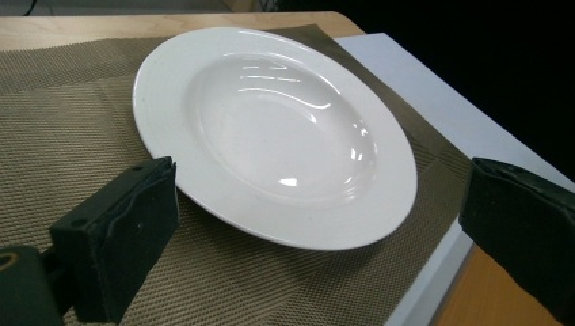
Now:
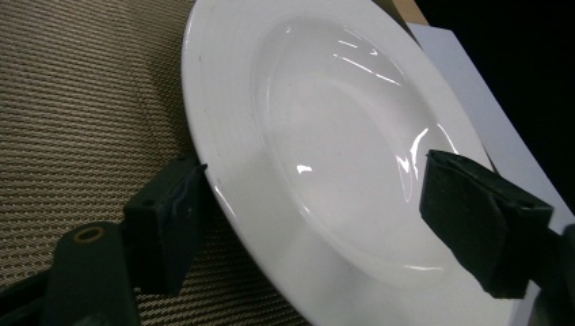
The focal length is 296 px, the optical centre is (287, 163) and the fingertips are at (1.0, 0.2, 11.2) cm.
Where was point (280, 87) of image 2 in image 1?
[213, 108]
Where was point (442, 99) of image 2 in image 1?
[351, 86]
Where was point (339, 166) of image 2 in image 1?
[270, 149]
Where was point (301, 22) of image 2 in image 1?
[218, 63]
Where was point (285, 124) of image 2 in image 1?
[220, 130]
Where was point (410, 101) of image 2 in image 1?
[325, 93]
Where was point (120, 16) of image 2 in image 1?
[102, 92]
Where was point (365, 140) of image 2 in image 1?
[292, 128]
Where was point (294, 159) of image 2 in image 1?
[230, 150]
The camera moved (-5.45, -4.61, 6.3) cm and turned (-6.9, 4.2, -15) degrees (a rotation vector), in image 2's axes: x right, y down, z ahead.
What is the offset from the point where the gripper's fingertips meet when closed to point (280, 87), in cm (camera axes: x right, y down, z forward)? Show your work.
Match in image 1: (213, 108)
Lens distortion: small
Corrected for the turn = (213, 108) rotated by (6.9, -4.2, 15) degrees = (209, 48)
Disparity in x = 209 − 280 = -71 px
Pixels from centre = 209 − 287 = -78 px
Depth = (focal length × move right − pixels from centre × move ahead) / disparity = (296 × (-5.45) − (-78) × 6.3) / (-71) = (-1613.2 − (-491.4)) / (-71) = -1121.8 / (-71) = 15.8 cm
Right of the camera = (x − centre x) × depth / focal length = (280 − 287) × 15.8 / 296 = -0.4 cm
Down from the camera = (y − centre y) × depth / focal length = (87 − 163) × 15.8 / 296 = -4.1 cm
From the fingertips = (right, down, depth) − fingertips = (-0.4, -4.1, 15.8) − (1.0, 0.2, 11.2) = (-1.4, -4.3, 4.6) cm
Between the fingers? no
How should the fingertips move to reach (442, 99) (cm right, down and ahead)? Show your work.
Match in image 1: (351, 86)
Lens distortion: small
Corrected for the turn = (351, 86) rotated by (6.9, -4.2, 15) degrees = (353, 66)
Disparity in x = 353 − 442 = -89 px
Pixels from centre = 353 − 287 = 66 px
Depth = (focal length × move right − pixels from centre × move ahead) / disparity = (296 × (-5.45) − 66 × 6.3) / (-89) = (-1613.2 − 415.8) / (-89) = -2029 / (-89) = 22.8 cm
Right of the camera ≈ 12.1 cm
Down from the camera ≈ -4.9 cm
From the fingertips = (right, down, depth) − fingertips = (12.1, -4.9, 22.8) − (1.0, 0.2, 11.2) = (11.1, -5.1, 11.6) cm
Between the fingers? no
